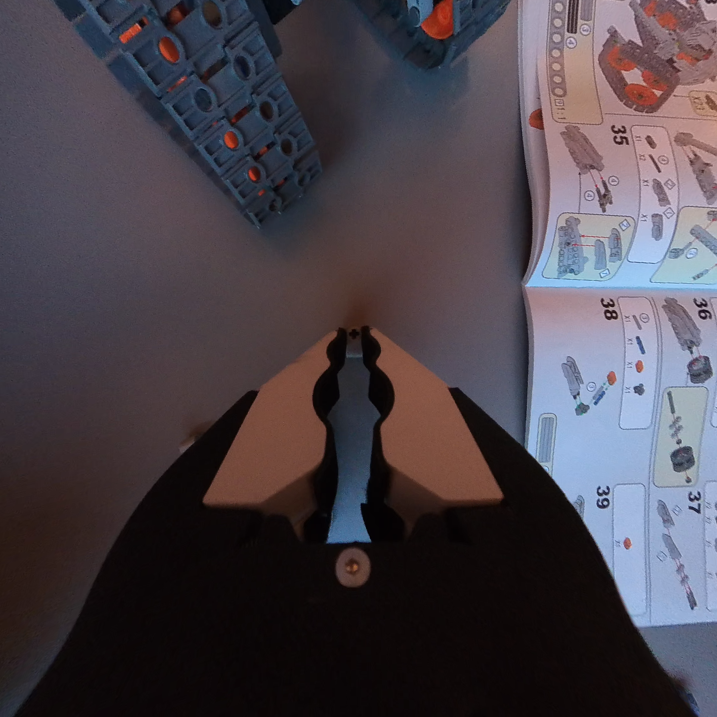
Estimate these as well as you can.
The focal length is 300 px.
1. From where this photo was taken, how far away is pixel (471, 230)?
15.9 centimeters
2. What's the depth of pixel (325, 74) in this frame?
15.4 centimeters
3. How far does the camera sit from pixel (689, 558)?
16.5 centimeters
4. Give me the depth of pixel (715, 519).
16.5 centimeters
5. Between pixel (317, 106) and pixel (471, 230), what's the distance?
10.2 centimeters
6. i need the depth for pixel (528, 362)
15.7 centimeters
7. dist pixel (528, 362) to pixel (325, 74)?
18.1 centimeters
